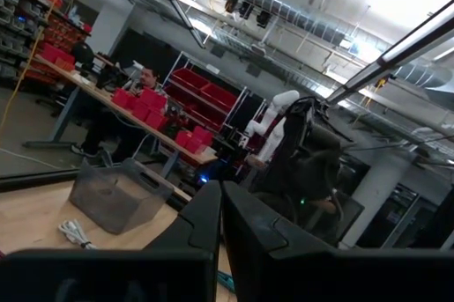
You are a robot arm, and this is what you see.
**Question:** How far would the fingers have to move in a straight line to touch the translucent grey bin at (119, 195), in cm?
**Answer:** The gap is 42 centimetres.

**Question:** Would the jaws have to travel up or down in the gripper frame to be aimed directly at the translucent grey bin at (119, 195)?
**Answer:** It's down.

